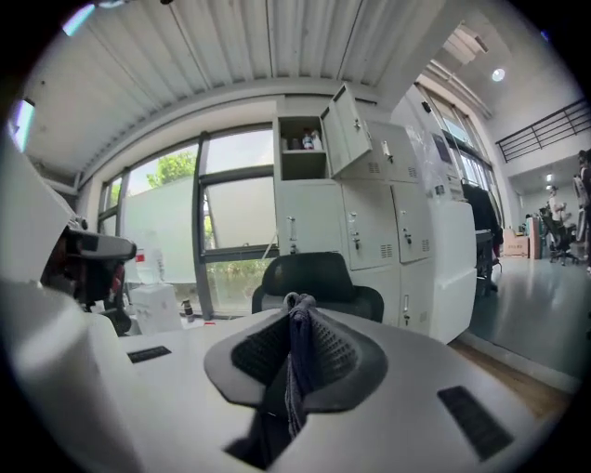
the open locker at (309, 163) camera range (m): 0.823
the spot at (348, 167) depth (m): 0.573
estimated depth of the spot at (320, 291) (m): 0.478
